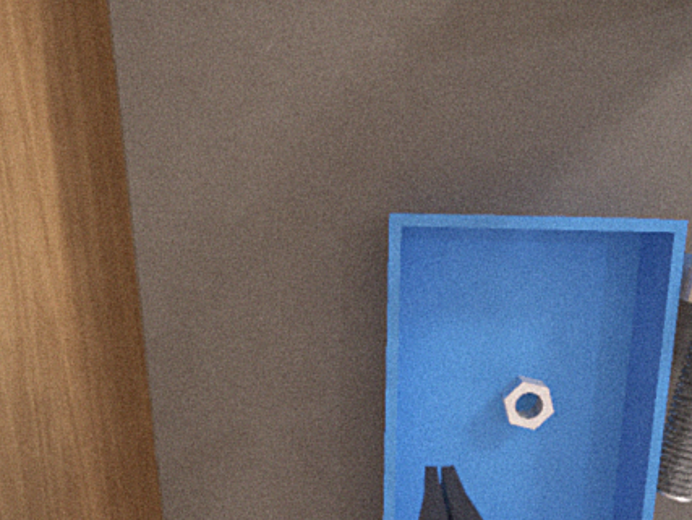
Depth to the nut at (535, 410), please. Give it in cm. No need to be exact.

19 centimetres

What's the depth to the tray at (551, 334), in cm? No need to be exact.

19 centimetres

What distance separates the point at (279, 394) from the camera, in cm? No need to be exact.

21 centimetres

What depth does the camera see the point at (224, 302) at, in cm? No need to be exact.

21 centimetres

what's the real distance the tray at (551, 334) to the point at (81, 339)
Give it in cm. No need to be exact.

19 centimetres

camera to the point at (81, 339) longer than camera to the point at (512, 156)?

yep

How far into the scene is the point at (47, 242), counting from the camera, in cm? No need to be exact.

22 centimetres

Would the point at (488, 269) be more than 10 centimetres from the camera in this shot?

yep

